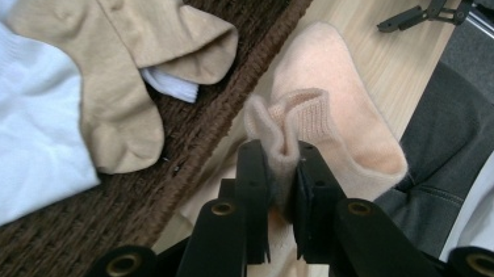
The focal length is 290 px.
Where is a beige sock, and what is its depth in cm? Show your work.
Location: (179, 40)
Edge pixels: (107, 15), (235, 49)
Apparent size = sqrt((235 - 107)**2 + (49 - 15)**2) = 132 px
Real size ~ 10.1 cm
Depth = focal length * real size / apparent size = 290 * 10.1 / 132 = 22.2 cm
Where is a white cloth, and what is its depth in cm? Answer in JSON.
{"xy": [32, 168], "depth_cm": 20.9}
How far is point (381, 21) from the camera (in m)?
0.298
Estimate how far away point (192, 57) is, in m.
0.230
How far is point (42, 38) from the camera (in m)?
0.204
